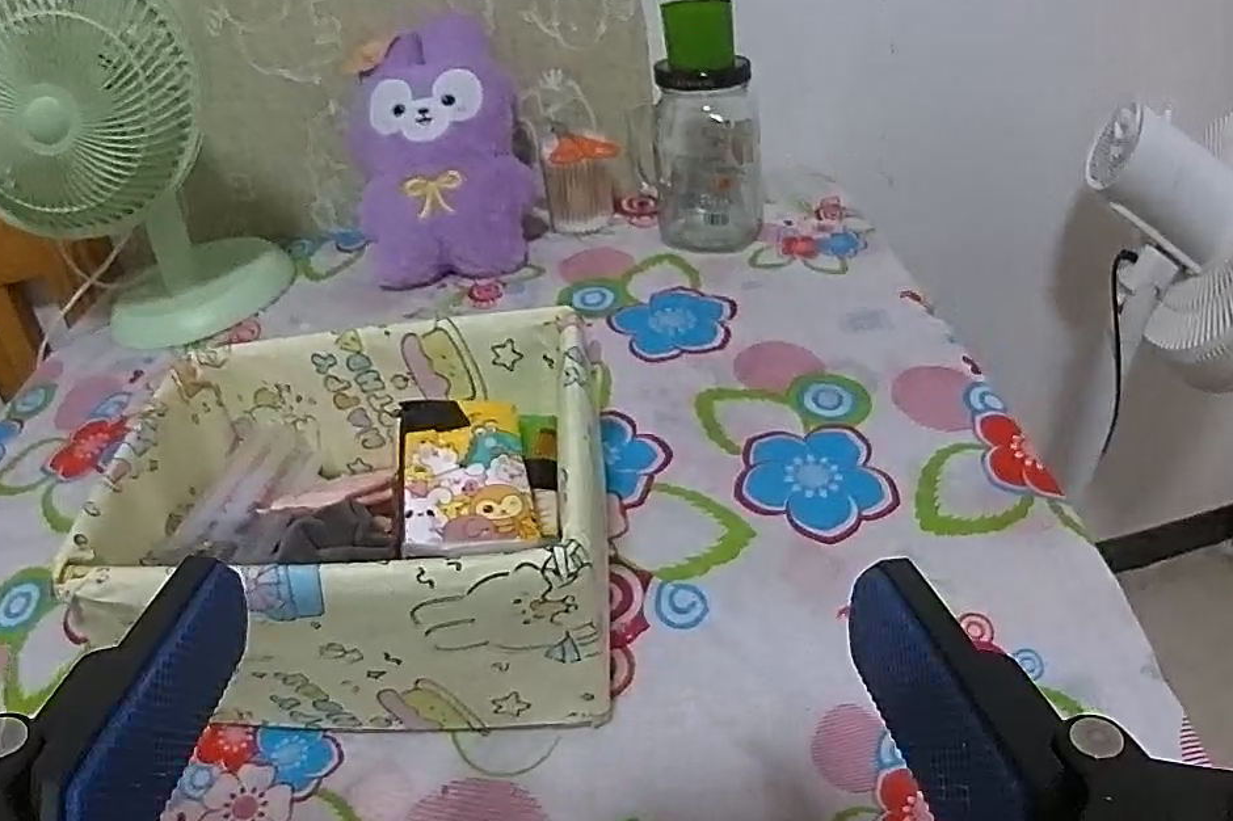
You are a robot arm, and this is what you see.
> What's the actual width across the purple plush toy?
It measures about 12.2 cm.
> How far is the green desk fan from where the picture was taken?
The green desk fan sits about 44.7 cm away.
